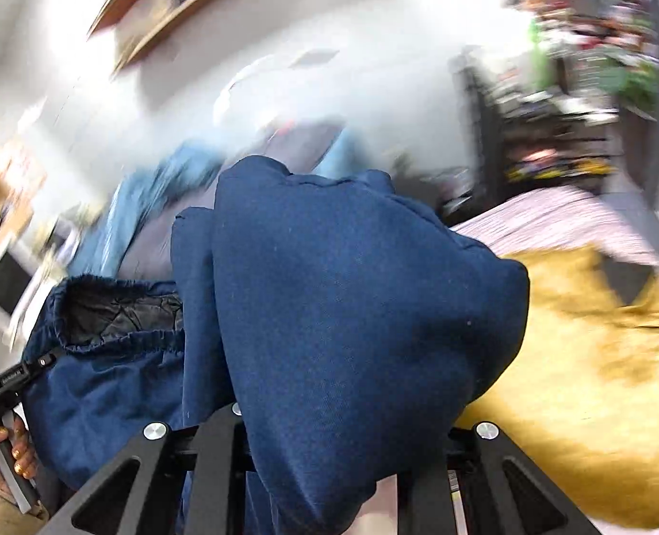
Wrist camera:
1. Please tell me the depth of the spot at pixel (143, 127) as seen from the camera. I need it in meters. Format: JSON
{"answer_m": 1.43}
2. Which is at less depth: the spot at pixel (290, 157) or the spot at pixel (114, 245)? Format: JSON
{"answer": "spot at pixel (290, 157)"}
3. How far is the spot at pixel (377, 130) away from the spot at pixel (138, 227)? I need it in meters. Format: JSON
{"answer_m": 1.34}
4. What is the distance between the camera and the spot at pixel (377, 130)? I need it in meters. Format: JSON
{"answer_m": 1.29}
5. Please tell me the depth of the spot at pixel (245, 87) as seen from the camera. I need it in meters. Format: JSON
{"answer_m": 1.22}
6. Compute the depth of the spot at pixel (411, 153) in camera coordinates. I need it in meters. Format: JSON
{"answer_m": 1.35}
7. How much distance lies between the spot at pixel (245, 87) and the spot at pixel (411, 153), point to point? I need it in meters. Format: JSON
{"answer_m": 0.89}
